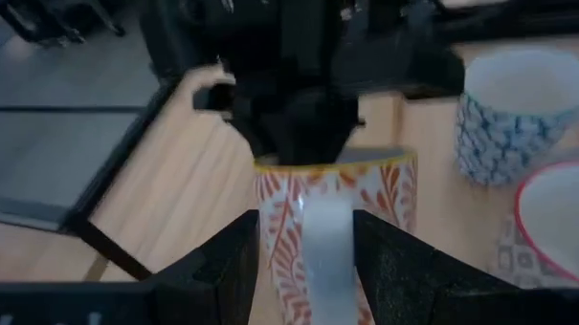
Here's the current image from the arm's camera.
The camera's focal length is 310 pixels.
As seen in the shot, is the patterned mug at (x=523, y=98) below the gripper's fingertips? No.
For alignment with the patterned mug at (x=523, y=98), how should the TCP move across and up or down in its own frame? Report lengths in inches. The alignment correction needed for the patterned mug at (x=523, y=98) in the gripper's own frame is 8 inches right and 1 inch up.
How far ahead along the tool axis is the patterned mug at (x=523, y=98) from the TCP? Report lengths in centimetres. The axial distance from the jaws to the patterned mug at (x=523, y=98) is 17 centimetres.
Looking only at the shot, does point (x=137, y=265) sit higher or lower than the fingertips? Point (x=137, y=265) is lower in the shot.
